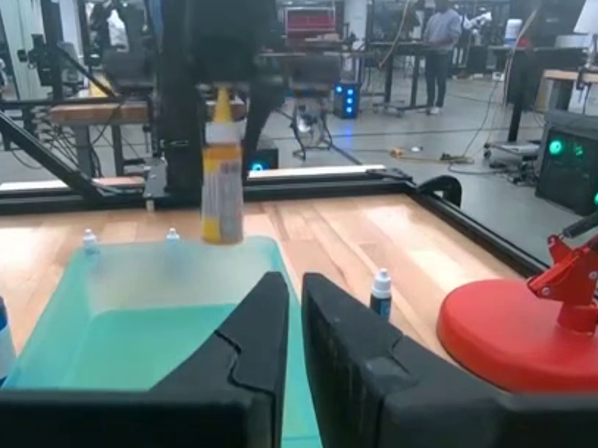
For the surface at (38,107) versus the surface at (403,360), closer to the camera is the surface at (403,360).
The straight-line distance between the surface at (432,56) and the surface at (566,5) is 1.2 m.
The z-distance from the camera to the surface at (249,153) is 0.4 m.
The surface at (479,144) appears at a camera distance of 4.4 m.
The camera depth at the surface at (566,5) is 3.6 m.
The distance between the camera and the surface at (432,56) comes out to 4.5 m.
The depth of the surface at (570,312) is 0.4 m.
